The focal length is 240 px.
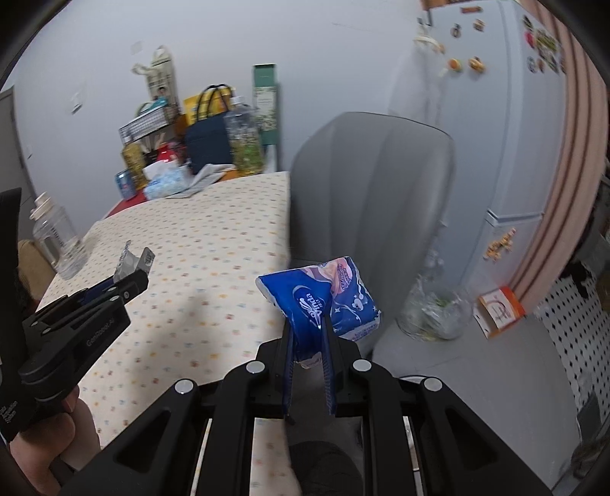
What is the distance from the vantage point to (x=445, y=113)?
69.9 cm

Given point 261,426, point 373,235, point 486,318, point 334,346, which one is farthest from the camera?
point 486,318

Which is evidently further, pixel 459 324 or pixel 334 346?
pixel 459 324

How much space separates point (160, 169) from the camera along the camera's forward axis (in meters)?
0.567

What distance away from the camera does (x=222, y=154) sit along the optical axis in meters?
0.643

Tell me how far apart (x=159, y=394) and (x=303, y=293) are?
0.221 m

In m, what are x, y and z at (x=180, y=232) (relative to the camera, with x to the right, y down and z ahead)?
(-0.257, -0.060, 0.431)

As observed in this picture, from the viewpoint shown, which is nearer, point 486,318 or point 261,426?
point 261,426

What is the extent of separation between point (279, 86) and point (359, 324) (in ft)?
3.345

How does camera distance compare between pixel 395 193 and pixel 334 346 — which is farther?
pixel 395 193

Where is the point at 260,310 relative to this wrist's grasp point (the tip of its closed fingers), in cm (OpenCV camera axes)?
(-5.4, 2.3, 14.8)

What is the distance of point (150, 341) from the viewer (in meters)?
0.247

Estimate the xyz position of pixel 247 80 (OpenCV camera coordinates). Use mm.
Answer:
(-241, -762, 747)

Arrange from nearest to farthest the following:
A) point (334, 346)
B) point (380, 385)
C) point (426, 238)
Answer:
1. point (380, 385)
2. point (334, 346)
3. point (426, 238)

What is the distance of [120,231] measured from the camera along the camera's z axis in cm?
49.2

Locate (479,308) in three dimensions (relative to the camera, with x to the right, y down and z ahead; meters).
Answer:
(0.900, 0.240, 0.943)

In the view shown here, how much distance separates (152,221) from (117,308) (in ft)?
1.637

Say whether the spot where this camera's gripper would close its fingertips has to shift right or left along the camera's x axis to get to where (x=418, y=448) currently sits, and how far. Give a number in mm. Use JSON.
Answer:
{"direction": "right", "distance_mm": 34}

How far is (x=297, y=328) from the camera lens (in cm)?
11.0

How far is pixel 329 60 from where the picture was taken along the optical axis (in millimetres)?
710

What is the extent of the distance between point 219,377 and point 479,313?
4.095 ft

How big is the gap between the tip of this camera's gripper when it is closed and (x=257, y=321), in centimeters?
15.1

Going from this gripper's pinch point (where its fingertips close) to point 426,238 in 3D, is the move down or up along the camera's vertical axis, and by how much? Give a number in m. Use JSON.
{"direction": "up", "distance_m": 0.075}

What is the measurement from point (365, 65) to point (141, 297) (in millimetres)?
1127

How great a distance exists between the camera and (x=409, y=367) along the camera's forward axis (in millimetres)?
864

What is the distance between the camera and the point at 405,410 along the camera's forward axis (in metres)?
0.061

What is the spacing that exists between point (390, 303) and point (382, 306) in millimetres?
31
